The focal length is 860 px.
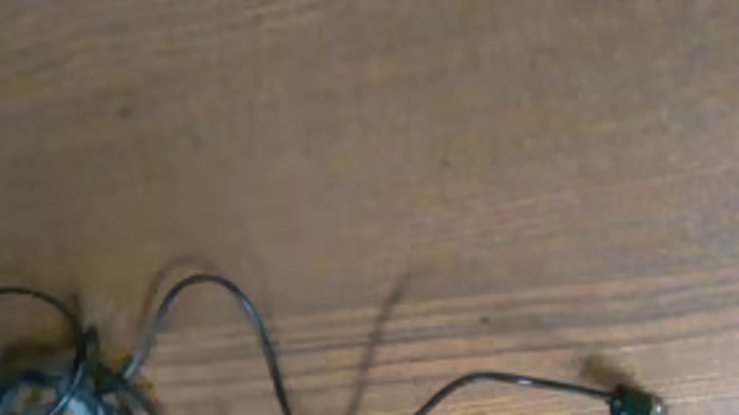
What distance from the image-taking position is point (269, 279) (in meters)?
0.404

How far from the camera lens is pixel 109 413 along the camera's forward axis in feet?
1.362

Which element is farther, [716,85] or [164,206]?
[164,206]

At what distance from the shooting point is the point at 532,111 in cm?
38.4

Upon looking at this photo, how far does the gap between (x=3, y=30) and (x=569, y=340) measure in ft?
1.048

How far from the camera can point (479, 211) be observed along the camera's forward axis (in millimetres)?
387

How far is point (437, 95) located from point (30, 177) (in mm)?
211

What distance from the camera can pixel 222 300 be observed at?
40.9 cm

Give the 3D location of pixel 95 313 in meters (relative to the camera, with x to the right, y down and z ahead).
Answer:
(-0.139, 0.054, 0.421)

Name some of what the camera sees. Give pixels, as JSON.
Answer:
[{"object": "long free strand", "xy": [624, 403]}]

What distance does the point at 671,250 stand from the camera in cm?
37.0

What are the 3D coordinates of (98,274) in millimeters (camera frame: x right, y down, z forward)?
(-137, 34, 422)

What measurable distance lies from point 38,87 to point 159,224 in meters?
0.096

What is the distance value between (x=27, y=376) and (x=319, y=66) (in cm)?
21.5

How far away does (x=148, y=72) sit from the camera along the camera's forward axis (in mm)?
421

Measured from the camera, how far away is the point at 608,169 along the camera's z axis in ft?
1.236

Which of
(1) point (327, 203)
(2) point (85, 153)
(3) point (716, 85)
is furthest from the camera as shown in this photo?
(2) point (85, 153)
